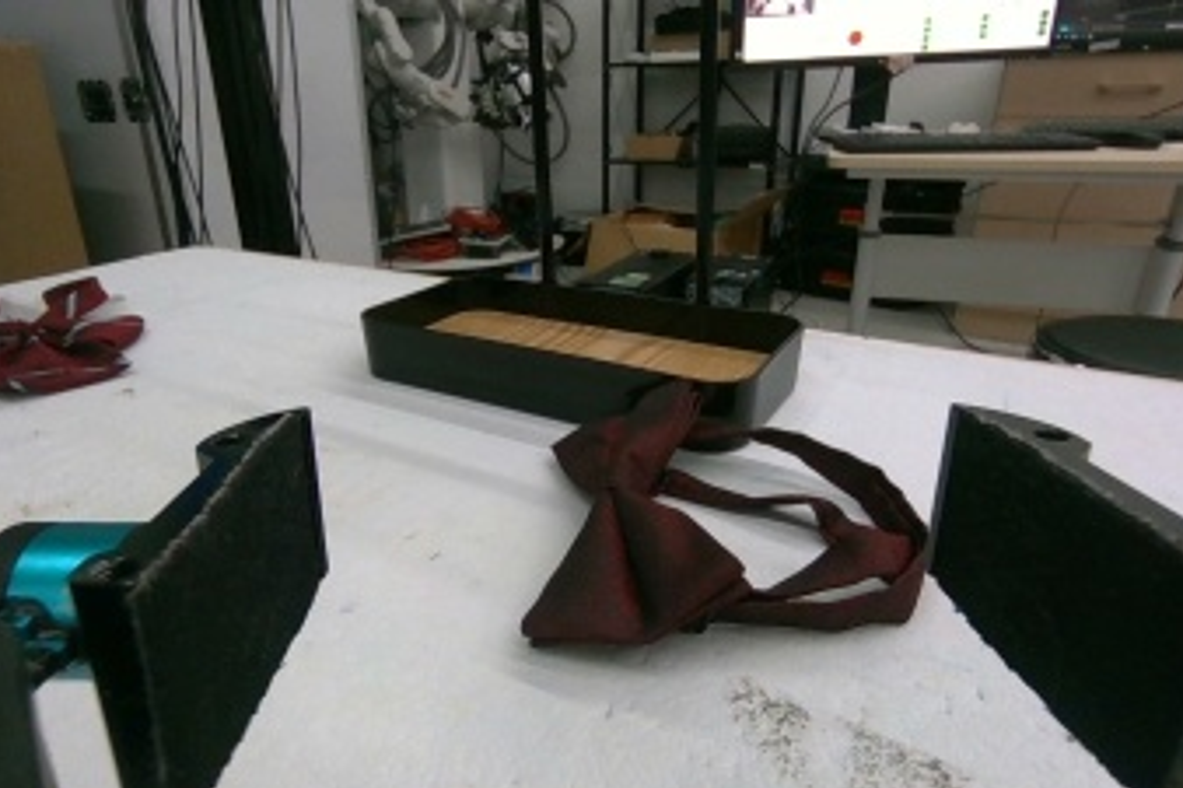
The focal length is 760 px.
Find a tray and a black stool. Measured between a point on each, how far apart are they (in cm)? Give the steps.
Tray: at (610, 337), depth ≈ 39.6 cm
Black stool: at (1142, 344), depth ≈ 103.6 cm
Difference across the image ≈ 78.8 cm
Depth difference = 103.6 − 39.6 = 64.0 cm
Total distance = √(difference across the image² + depth difference²) = √(78.8² + 64.0²) = 101.5 cm
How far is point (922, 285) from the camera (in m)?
1.747
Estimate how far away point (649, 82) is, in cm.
315.6
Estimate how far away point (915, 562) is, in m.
0.203
